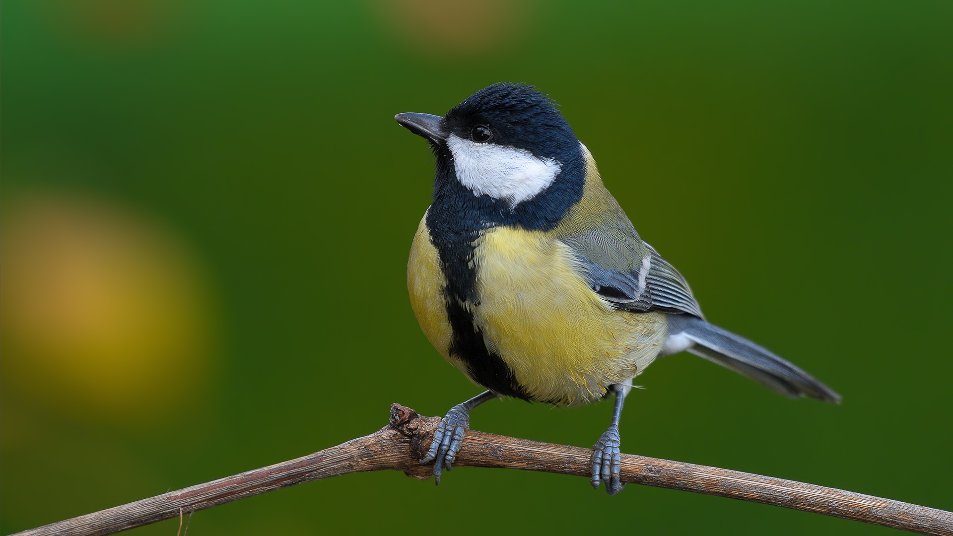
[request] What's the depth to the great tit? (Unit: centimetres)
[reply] 23.1 cm
